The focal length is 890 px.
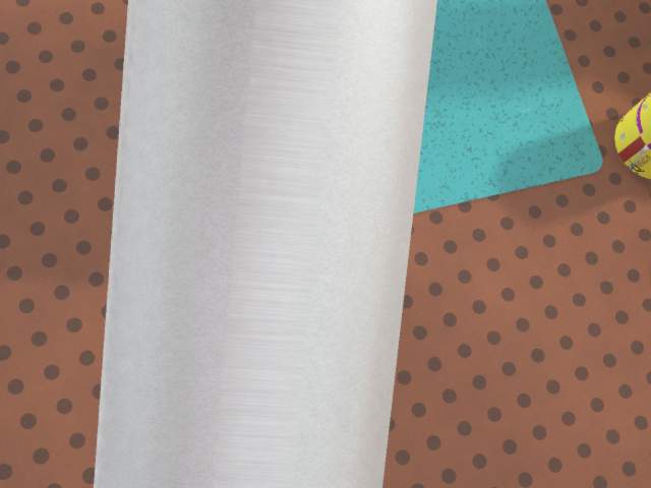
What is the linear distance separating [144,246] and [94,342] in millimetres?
466

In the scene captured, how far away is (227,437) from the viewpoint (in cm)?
20.9

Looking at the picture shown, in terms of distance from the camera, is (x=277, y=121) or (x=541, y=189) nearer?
(x=277, y=121)

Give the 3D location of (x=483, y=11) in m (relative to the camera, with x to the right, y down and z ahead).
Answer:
(0.138, -0.203, 0.775)

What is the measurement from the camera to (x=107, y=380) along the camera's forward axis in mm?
232

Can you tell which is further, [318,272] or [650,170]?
[650,170]

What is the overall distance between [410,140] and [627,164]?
22.70 inches

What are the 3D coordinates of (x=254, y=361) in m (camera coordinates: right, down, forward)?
(-0.016, 0.027, 0.207)

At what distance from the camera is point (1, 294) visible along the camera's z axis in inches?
25.86

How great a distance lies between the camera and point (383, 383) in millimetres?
230

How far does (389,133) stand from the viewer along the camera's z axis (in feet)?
0.696

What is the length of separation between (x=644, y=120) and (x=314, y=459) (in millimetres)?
573

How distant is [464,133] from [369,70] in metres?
0.548

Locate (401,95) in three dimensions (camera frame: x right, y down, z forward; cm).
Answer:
(1.8, -3.6, 21.4)

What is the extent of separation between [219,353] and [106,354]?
0.147ft

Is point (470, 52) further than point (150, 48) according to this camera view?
Yes

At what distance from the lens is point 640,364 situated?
710mm

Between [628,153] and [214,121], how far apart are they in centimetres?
60.6

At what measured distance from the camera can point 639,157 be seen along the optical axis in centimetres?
72.9

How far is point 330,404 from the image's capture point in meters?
0.215

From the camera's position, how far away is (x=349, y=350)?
0.708ft
